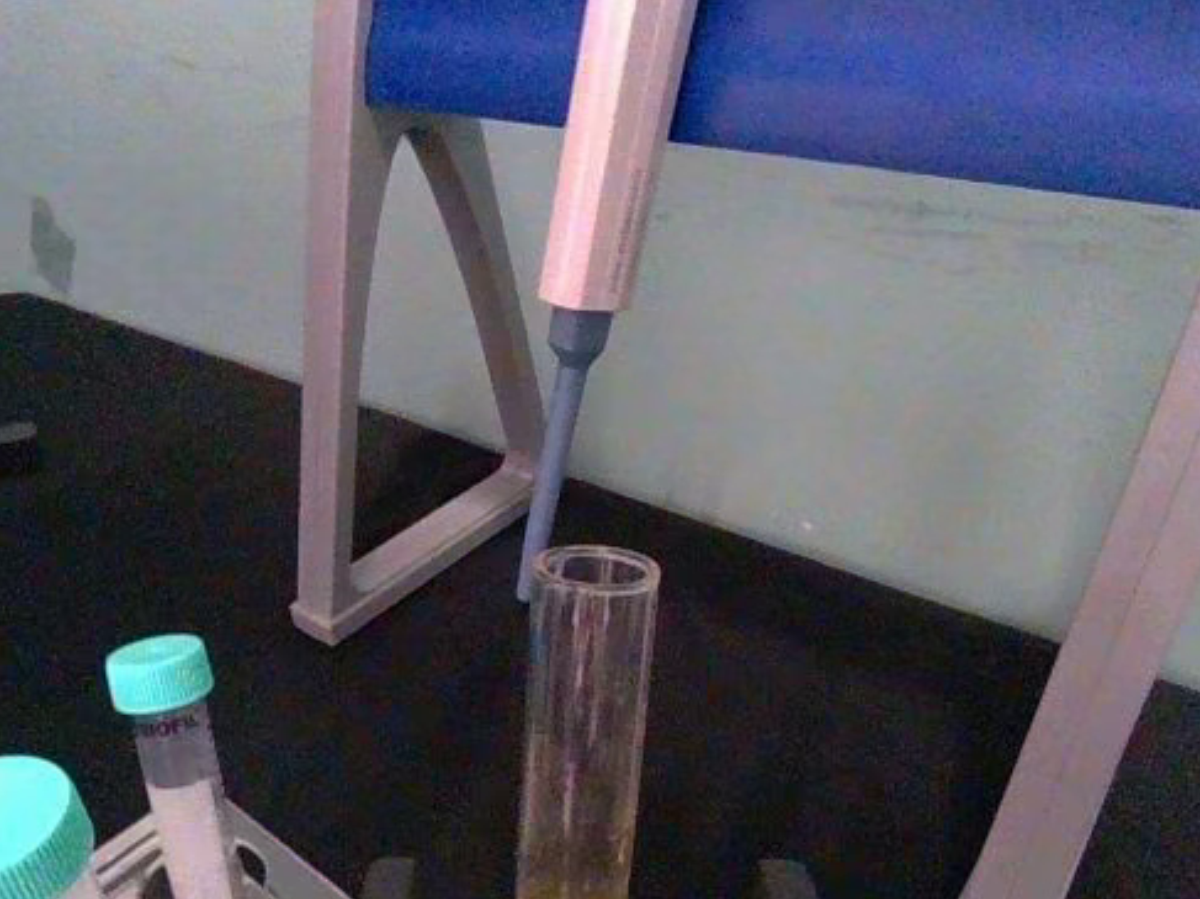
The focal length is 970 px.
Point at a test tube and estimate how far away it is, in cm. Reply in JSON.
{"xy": [590, 621], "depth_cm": 14.4}
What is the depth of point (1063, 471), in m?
0.37
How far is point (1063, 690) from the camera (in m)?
0.24
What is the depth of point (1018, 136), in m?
0.22
